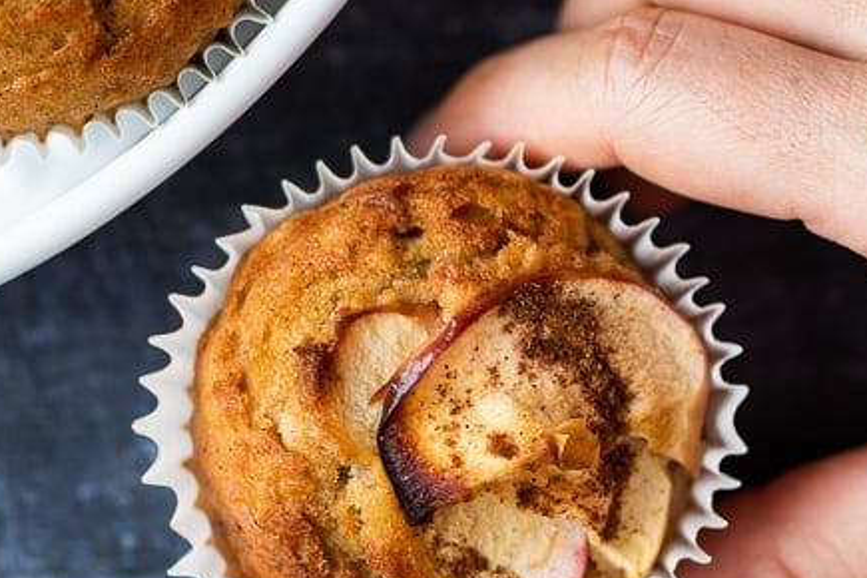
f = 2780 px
Kindly provide the distance between the white paper cupcake liner at (200, 525) and point (383, 50).
~0.076 meters
I need to know if the white paper cupcake liner at (200, 525) is closer than 0.2 meters to the camera. (yes/no)
no
Not the pixel distance, the real one: how far is point (475, 389) from point (192, 413)?
~0.043 meters
